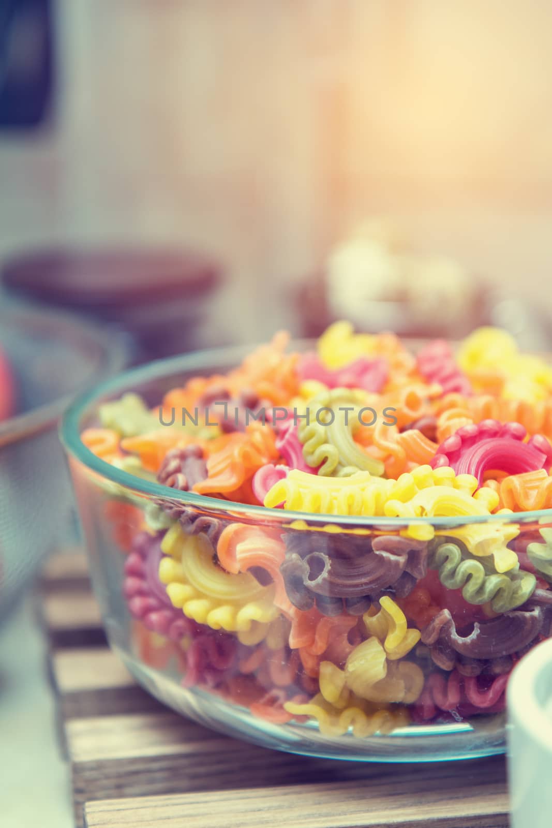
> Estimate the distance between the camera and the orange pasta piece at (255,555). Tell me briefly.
Estimated at 13 inches.
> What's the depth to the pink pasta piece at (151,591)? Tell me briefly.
15 inches or so.
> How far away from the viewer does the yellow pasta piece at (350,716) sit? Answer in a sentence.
The camera is 14 inches from the yellow pasta piece at (350,716).
